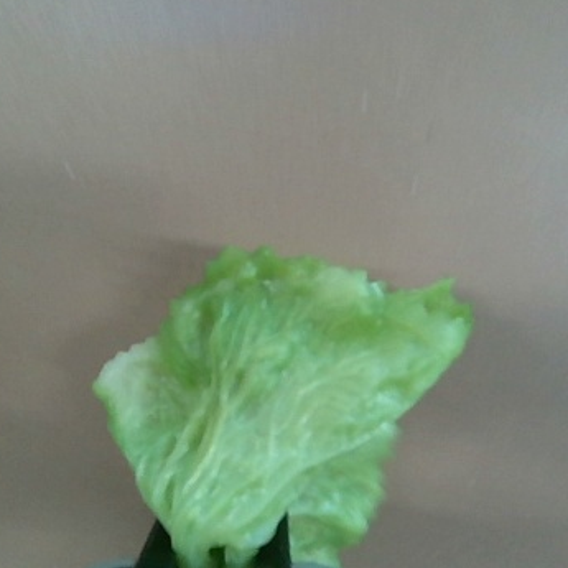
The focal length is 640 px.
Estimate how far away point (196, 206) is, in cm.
16.8
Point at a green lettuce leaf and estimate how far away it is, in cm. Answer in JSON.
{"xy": [252, 415], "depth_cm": 13.5}
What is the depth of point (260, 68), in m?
0.16
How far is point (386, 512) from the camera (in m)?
0.18
